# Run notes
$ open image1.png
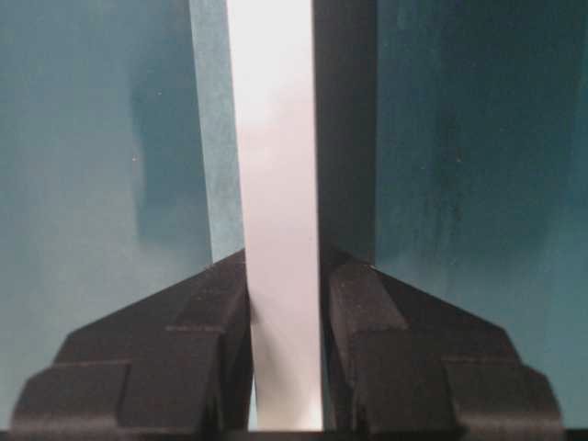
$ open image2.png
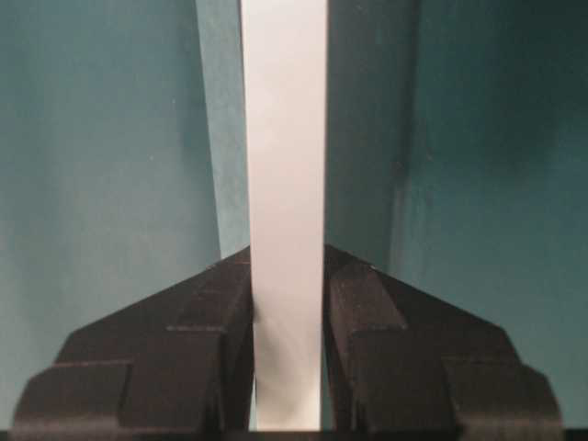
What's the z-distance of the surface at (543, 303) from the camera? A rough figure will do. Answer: About 20 cm.
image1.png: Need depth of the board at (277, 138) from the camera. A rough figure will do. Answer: About 11 cm.
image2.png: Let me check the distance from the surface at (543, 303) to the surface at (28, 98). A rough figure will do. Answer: About 18 cm.
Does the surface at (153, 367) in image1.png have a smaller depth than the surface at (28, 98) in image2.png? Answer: Yes.
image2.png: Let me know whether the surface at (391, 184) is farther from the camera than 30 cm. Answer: No.
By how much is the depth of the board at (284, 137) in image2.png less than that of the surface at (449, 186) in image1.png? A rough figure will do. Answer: 5 cm.
